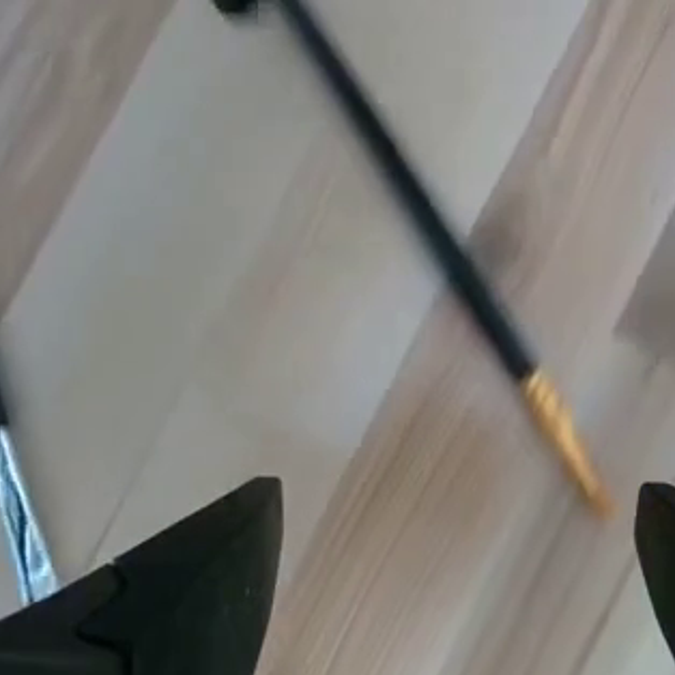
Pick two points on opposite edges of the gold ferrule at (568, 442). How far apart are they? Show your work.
Actual size ≈ 4.0 cm
Edges: (529, 377), (610, 511)
Size in the image = sqrt((610 - 529)^2 + (511 - 377)^2) = 157 px
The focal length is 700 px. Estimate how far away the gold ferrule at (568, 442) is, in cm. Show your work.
Depth = focal length * actual size / size in the image = 700 * 4.0 / 157 = 17.8 cm
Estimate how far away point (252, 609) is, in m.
0.092
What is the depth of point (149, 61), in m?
0.164
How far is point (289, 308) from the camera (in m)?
0.168
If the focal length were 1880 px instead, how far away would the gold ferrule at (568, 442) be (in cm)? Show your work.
Depth = focal length * actual size / size in the image = 1880 * 4.0 / 157 = 47.9 cm
